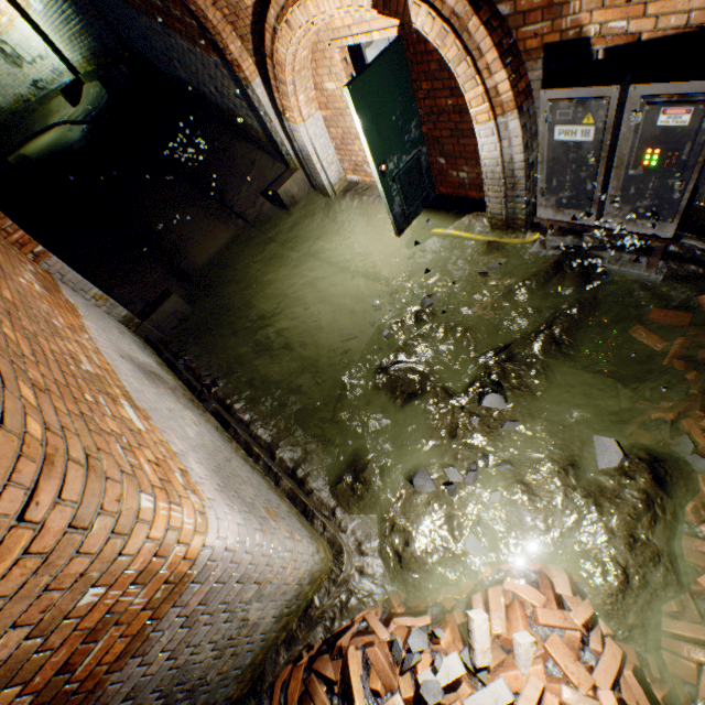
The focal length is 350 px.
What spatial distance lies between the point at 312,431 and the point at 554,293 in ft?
10.8

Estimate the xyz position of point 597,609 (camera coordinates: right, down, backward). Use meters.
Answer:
(1.75, 1.84, -2.52)

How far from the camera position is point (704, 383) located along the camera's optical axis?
10.1 ft

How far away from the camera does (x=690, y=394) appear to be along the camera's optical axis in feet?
10.3

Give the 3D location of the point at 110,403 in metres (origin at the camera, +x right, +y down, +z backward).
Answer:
(-1.49, 0.32, -2.18)

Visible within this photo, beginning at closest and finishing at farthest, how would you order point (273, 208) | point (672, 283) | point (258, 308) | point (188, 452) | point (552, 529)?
point (188, 452)
point (552, 529)
point (672, 283)
point (258, 308)
point (273, 208)

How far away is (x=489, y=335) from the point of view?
420 centimetres

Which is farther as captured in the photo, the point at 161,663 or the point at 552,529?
the point at 552,529

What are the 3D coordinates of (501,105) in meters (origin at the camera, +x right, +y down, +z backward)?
(1.49, -2.47, -3.51)

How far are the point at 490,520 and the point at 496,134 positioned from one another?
12.6 ft

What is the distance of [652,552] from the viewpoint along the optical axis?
252 cm

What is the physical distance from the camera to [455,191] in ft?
17.6

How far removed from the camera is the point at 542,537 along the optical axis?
286cm

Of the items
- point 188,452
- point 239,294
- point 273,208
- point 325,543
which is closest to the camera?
point 188,452

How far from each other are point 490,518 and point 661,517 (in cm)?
121

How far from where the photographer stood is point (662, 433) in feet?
10.2

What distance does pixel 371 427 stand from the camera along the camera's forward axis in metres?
4.13

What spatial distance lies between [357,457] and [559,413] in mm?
2060

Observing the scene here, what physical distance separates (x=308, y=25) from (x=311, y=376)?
4.36m

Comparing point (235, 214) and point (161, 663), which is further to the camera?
point (235, 214)

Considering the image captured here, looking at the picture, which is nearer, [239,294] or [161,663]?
[161,663]

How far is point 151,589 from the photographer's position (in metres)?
1.62

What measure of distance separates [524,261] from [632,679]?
13.1 feet
